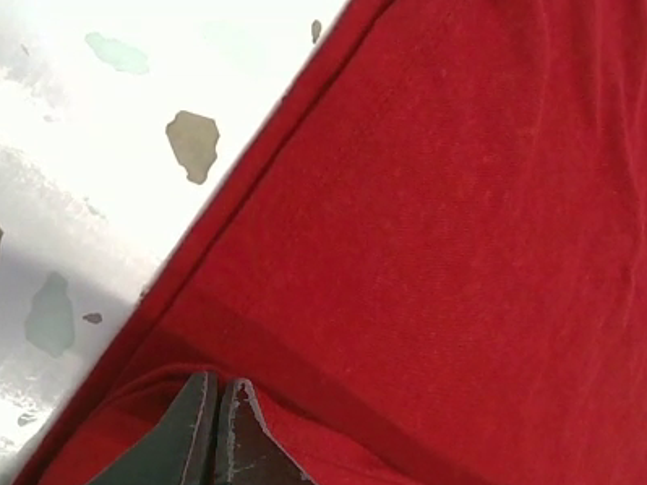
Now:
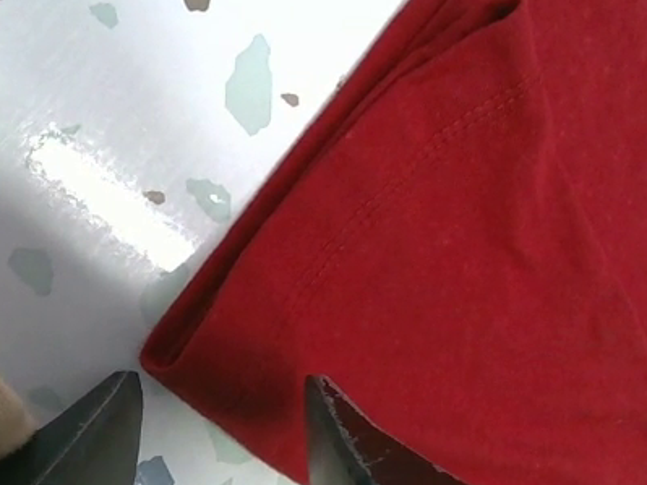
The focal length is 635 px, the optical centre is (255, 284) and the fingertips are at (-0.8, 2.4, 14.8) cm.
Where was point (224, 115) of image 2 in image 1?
[27, 347]
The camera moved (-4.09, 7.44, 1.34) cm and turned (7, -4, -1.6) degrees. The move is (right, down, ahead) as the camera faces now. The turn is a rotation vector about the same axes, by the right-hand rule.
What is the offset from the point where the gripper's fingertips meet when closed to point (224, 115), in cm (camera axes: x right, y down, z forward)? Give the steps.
In image 1: (27, 347)
Lens distortion: small
Without the rotation = (27, 347) rotated by (-7, 4, 1.6) degrees = (69, 419)
Parallax in y = 419 - 115 = 304 px
Pixels from centre = 419 - 284 = 135 px
Depth = (focal length * move down - pixels from centre * move ahead) / parallax = (635 * 7.44 - 135 * 1.34) / 304 = (4724.4 - 180.9) / 304 = 4543.5 / 304 = 14.9 cm
Right of the camera = (x - centre x) * depth / focal length = (224 - 255) * 14.9 / 635 = -0.7 cm
Down from the camera = (y - centre y) * depth / focal length = (115 - 284) * 14.9 / 635 = -4.0 cm
Offset = (right, down, depth) - fingertips = (-0.7, -4.0, 14.9) - (-0.8, 2.4, 14.8) = (0.1, -6.4, 0.1) cm
Between the fingers? no
